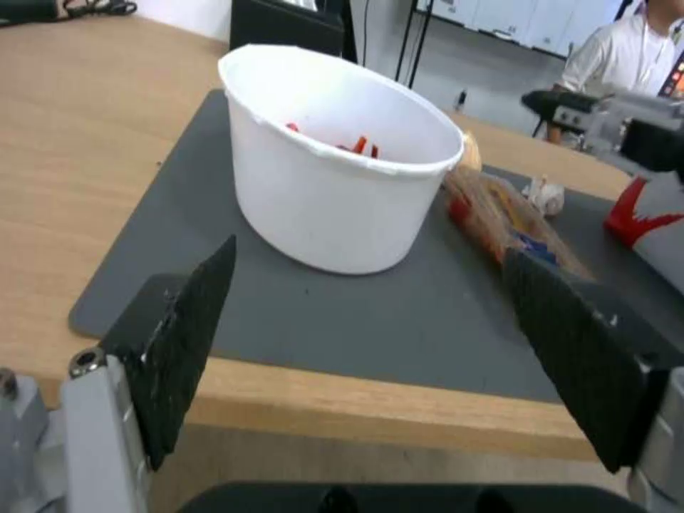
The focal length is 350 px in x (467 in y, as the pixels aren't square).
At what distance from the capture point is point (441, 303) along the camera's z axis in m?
0.318

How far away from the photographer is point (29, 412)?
0.237ft

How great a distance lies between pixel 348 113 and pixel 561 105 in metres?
0.228

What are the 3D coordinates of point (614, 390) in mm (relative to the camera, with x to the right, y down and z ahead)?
(64, 23, 80)

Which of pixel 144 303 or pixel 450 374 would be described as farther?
pixel 450 374

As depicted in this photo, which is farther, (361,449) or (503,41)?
(503,41)

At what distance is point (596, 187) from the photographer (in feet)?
2.361

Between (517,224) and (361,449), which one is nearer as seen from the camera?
(517,224)

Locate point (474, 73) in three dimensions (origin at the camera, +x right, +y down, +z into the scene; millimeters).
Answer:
(1141, -1196, 2970)

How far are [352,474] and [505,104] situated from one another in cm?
295.2

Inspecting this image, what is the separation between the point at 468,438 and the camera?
0.793 ft

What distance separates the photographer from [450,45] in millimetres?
2864

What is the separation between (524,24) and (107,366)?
3399 millimetres

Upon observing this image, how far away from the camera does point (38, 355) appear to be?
193 mm

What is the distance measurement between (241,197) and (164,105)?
22.6 centimetres

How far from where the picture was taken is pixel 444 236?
40.3 cm

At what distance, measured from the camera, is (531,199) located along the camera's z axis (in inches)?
20.90

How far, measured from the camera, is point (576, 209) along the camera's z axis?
589mm

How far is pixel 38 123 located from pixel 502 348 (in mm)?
475

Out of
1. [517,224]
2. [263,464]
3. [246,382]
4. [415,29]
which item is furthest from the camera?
[415,29]

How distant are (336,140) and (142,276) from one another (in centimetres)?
25.1

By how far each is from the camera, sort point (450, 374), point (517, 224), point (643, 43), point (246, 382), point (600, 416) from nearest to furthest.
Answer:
1. point (600, 416)
2. point (246, 382)
3. point (450, 374)
4. point (517, 224)
5. point (643, 43)

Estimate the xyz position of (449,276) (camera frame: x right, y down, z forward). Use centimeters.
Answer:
(11.0, 1.3, 35.2)
